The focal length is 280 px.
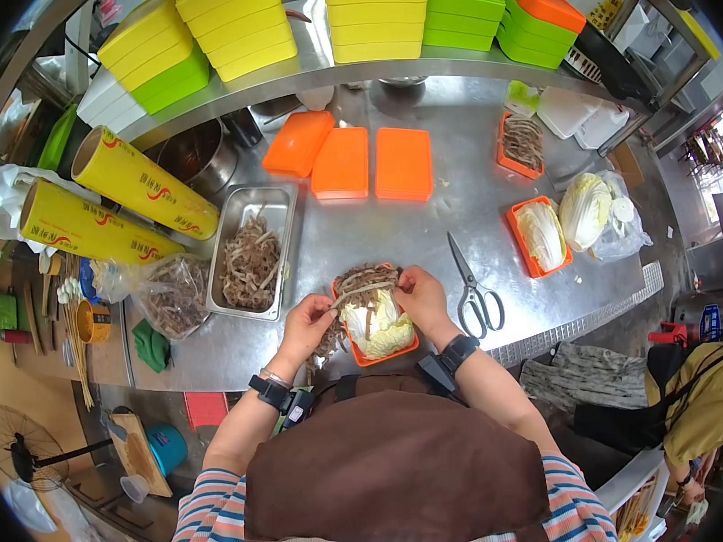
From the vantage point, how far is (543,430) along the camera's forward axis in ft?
0.835

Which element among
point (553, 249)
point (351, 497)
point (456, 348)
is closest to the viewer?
point (351, 497)

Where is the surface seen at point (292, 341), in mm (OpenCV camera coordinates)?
(-107, 109, 415)

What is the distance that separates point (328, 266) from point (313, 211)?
12.6cm

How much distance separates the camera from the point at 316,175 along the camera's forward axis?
21.07 inches

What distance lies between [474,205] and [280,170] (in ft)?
1.355

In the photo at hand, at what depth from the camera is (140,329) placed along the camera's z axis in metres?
0.474

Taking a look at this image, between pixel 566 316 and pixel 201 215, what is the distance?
2.717 feet

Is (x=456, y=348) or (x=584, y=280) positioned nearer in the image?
(x=456, y=348)

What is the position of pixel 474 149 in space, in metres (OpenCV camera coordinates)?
(0.272, -0.293, 0.584)

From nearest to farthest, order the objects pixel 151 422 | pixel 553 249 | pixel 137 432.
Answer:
pixel 553 249
pixel 137 432
pixel 151 422

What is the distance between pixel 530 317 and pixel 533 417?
0.294m

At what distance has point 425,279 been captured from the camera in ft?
1.474

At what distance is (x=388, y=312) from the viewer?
0.475 meters

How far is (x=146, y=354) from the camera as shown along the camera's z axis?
0.470m

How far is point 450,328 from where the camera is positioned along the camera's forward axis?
41.5 centimetres

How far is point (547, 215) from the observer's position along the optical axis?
1.593 feet

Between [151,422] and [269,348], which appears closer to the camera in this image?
[269,348]

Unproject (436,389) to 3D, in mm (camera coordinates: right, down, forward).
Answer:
(116, 183, 392)

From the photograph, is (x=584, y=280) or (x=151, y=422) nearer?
(x=584, y=280)

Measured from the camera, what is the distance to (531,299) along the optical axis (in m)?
0.518

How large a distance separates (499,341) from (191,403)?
1.192 m

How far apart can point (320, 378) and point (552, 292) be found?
21.11 inches
